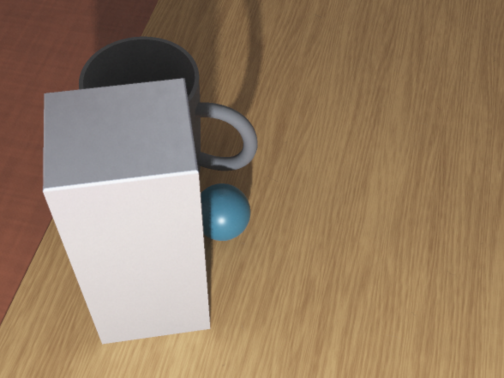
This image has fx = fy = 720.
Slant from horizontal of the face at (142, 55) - 89 degrees
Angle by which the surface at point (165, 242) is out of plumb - 0 degrees
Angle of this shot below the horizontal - 55 degrees
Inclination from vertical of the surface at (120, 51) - 1 degree
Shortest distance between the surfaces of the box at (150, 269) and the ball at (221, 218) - 0.5 centimeters
